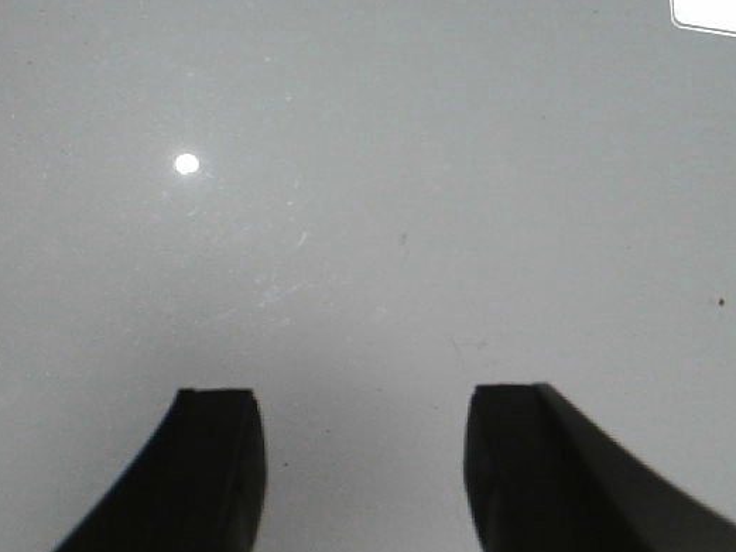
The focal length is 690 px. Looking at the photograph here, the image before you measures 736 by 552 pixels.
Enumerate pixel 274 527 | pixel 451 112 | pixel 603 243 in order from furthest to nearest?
pixel 451 112, pixel 603 243, pixel 274 527

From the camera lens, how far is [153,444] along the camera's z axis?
0.308ft

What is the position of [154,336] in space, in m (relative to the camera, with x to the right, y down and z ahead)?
(-0.093, 0.027, 0.303)

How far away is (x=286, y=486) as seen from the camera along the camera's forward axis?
284 mm

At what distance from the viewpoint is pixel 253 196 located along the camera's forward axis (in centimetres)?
33.4

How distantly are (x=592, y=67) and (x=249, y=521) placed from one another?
0.348 meters

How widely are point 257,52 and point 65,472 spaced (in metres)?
0.226

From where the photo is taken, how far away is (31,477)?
278 mm

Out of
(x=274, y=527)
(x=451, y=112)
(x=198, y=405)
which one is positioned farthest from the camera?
(x=451, y=112)

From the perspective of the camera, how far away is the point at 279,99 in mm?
358

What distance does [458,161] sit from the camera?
351 millimetres

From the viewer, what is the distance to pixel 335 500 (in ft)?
0.929

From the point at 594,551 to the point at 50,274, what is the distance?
0.287 m

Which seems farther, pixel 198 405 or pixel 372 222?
pixel 372 222

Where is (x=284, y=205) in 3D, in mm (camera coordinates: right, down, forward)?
(-40, -34, 334)

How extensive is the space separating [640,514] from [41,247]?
0.301 metres

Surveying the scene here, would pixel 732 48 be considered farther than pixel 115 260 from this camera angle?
Yes

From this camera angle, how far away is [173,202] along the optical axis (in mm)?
330

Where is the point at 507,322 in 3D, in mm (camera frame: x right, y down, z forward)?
(63, 21, 319)

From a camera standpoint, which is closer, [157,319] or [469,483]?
[469,483]

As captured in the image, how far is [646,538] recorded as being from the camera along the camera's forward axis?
7.3 cm

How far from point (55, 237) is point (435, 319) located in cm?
17.8

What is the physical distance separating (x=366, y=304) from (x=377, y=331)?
0.045ft
